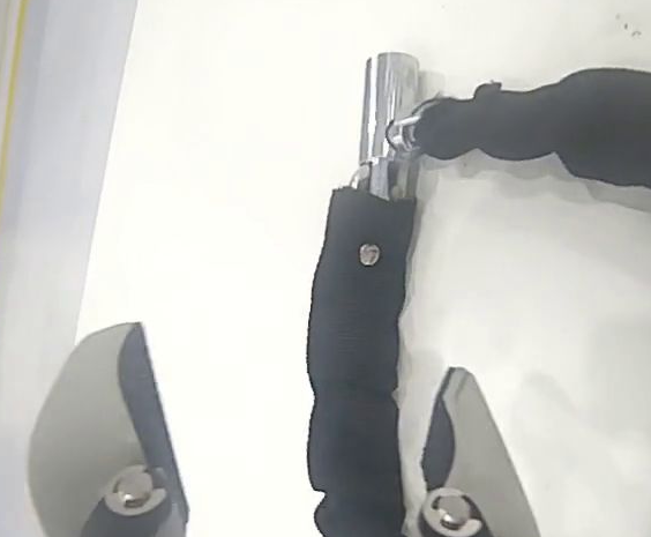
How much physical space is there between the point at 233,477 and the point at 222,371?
2.16 inches

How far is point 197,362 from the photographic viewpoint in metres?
0.296

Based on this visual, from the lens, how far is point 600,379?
0.152 metres

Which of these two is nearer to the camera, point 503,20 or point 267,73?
point 503,20

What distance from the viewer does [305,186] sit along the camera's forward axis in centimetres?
24.5

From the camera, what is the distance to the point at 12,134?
2.617m

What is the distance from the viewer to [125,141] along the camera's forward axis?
37.4cm

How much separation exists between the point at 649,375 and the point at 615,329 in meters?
0.015

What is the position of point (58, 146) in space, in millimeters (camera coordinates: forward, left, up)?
(2190, 1029, 471)

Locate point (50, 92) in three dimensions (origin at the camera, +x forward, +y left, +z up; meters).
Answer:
(2.263, 1.082, 0.687)

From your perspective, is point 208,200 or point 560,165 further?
point 208,200

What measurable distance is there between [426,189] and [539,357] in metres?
0.070

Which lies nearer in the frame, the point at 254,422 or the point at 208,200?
the point at 254,422

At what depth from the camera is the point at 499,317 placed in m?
0.176

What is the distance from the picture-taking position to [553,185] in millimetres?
169

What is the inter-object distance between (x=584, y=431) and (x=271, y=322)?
0.142 metres

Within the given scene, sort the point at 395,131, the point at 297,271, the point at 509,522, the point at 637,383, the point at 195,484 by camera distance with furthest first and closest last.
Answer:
the point at 195,484 → the point at 297,271 → the point at 395,131 → the point at 637,383 → the point at 509,522

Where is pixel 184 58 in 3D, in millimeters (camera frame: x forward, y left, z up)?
(326, 78, 114)

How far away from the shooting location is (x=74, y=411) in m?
0.087

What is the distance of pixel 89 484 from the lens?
0.082 metres

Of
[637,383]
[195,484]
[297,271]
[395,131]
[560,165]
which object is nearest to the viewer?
[637,383]

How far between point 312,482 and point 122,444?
0.126 m

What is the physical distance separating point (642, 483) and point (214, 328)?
20.6cm
